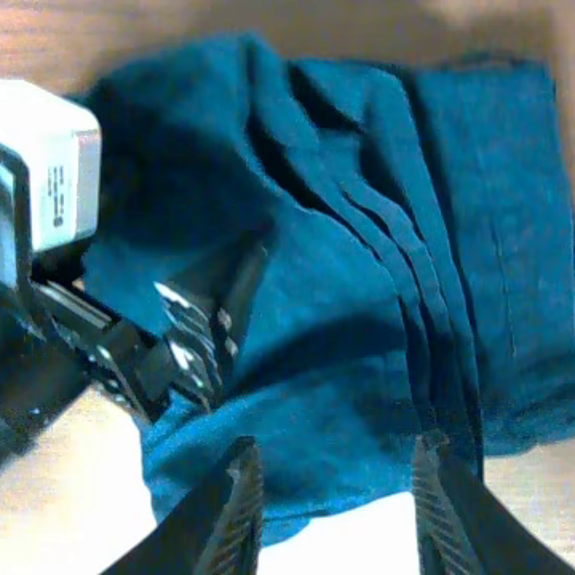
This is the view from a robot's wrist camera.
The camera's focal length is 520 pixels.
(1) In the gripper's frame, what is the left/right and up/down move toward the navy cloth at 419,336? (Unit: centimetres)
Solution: right by 4.6 centimetres; down by 7.2 centimetres
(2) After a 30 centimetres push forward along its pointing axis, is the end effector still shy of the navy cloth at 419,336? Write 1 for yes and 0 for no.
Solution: 0
